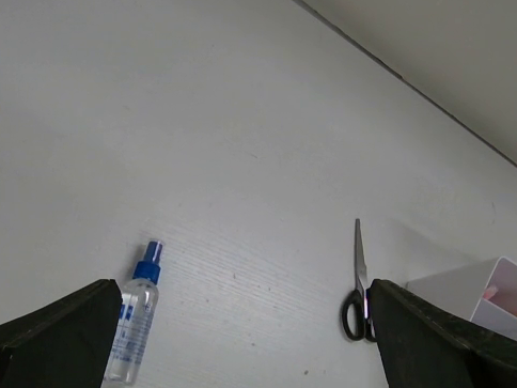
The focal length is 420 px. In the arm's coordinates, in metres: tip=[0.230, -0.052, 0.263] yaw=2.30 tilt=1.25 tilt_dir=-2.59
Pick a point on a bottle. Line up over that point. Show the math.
Bottle: at (132, 327)
Spot straight below the gripper: (118, 342)
Error right in the picture ~ 0.009 m
Error up in the picture ~ 0.013 m
Picture right, in the arm's axes = (cos(yaw), sin(yaw)) = (cos(2.30), sin(2.30)) = (-0.666, 0.746)
Picture up, in the arm's axes = (-sin(yaw), cos(yaw)) = (-0.746, -0.666)
Move = error right * picture right + error up * picture up = 0.009 * (-0.666, 0.746) + 0.013 * (-0.746, -0.666) = (-0.016, -0.002) m
Goal = tip + move = (0.230, -0.052) + (-0.016, -0.002) = (0.214, -0.054) m
Length of the move = sqrt((-0.016)**2 + (-0.002)**2) = 0.016 m
Already lined up (within 0.02 m)? 0.016 < 0.02, so yes
